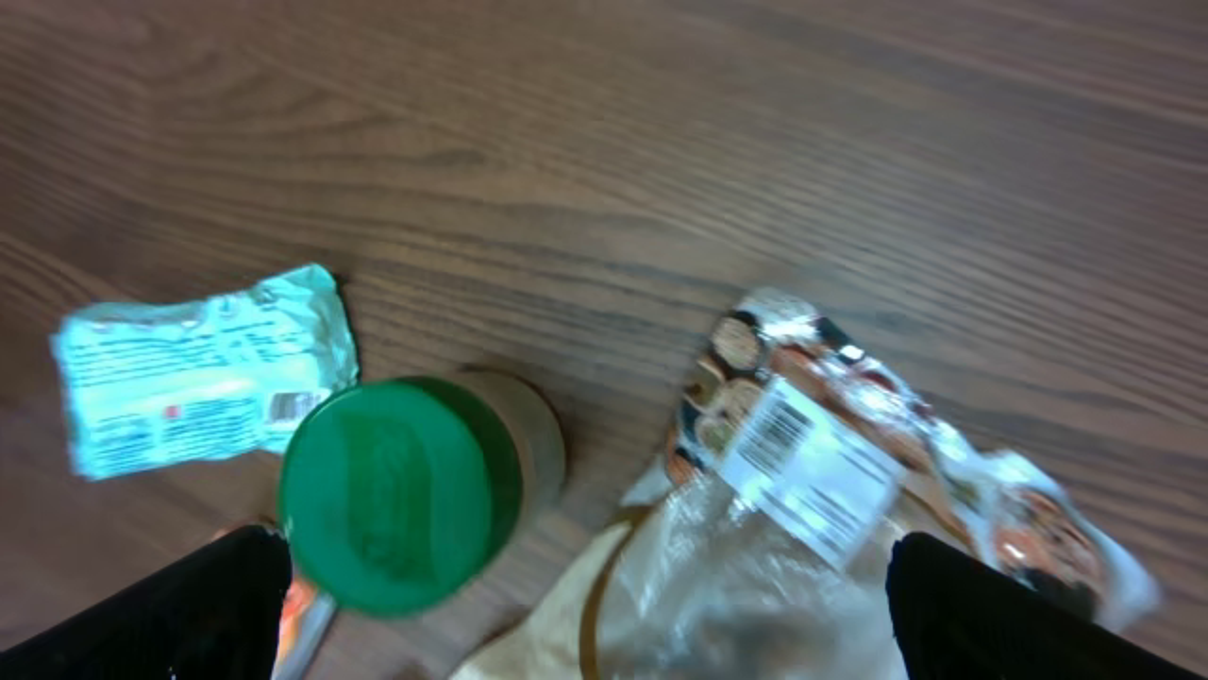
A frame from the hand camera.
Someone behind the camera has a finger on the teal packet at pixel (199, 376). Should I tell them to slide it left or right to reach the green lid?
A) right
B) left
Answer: A
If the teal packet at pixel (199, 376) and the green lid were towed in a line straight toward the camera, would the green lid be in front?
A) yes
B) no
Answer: A
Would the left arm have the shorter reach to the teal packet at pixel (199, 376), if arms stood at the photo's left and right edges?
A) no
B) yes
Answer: B
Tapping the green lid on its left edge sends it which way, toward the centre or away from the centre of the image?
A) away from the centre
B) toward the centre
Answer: B
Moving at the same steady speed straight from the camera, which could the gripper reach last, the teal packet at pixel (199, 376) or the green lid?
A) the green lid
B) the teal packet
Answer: B
